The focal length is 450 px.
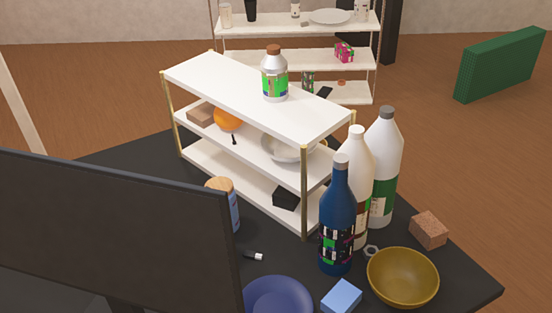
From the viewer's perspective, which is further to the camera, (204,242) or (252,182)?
(252,182)

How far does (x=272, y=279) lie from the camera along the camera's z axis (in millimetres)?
957

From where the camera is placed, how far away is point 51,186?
0.649 m

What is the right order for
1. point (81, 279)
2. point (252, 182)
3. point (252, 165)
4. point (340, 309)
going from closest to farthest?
point (81, 279) → point (340, 309) → point (252, 165) → point (252, 182)

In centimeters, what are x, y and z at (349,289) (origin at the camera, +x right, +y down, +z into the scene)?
(15.0, 27.1, 91.4)

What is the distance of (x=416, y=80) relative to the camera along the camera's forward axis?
2.819 m

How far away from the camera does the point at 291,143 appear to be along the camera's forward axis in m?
0.911

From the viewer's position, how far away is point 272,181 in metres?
1.198

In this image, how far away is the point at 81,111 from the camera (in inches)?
106.33

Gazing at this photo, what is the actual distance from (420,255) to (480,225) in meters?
1.070

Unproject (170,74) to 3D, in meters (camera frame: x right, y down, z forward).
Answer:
(-0.271, -0.209, 1.144)

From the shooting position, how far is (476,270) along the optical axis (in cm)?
96.9

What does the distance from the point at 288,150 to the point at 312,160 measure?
66 millimetres

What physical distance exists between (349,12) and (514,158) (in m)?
1.164

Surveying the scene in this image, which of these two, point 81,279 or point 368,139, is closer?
point 81,279

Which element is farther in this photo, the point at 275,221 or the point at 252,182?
the point at 252,182

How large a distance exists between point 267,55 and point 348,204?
1.202ft

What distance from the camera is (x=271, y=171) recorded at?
1.029 m

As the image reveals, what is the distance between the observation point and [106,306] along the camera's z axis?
92.7 centimetres

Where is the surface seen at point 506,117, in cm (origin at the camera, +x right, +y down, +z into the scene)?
(127.3, -21.7, 246.6)

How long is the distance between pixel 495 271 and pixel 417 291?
3.061ft

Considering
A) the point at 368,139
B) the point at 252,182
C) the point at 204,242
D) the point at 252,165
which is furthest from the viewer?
the point at 252,182

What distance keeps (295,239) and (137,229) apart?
48.9 centimetres
